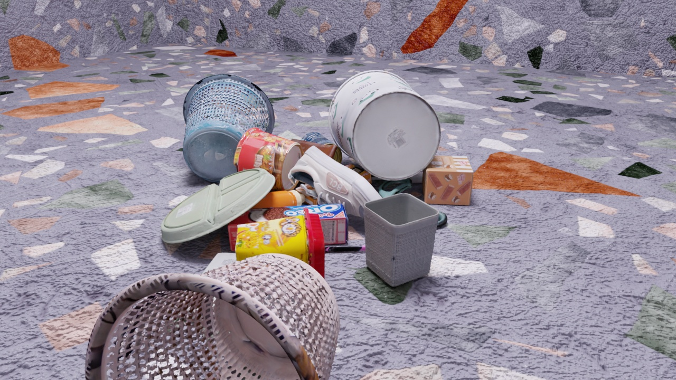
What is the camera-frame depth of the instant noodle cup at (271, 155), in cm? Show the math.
Opposite edges: (233, 161), (294, 183)
Real size across the view ≈ 14.0 cm
Size in pixels = √((294 - 233)² + (183 - 161)²) = 65 px
Focal length ≈ 480 px
Depth = focal length × real size / size in pixels = 480 × 14.0 / 65 = 103.4 cm
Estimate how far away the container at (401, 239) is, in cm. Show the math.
Opposite edges: (400, 193), (400, 285)
Real size across the view ≈ 14.4 cm
Size in pixels = 285 - 193 = 92 px
Depth = focal length × real size / size in pixels = 480 × 14.4 / 92 = 75.1 cm
